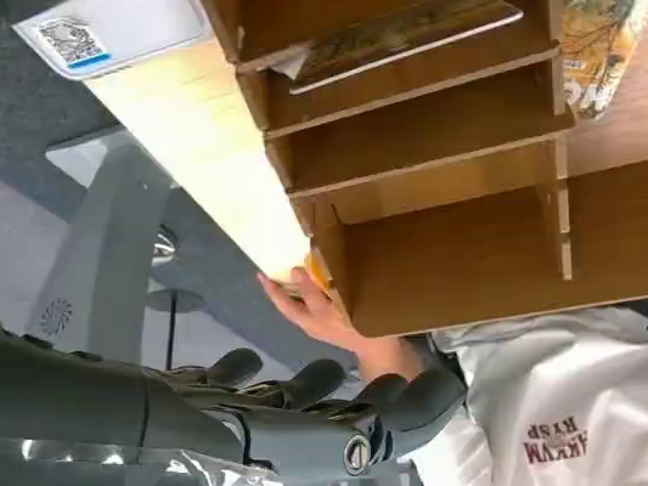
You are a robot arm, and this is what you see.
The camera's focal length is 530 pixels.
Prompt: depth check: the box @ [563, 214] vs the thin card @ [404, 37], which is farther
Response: The box.

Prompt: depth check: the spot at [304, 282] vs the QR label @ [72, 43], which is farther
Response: The spot at [304, 282].

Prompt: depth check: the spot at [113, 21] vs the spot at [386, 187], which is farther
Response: The spot at [386, 187].

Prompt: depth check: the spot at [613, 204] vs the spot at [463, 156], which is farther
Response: The spot at [613, 204].

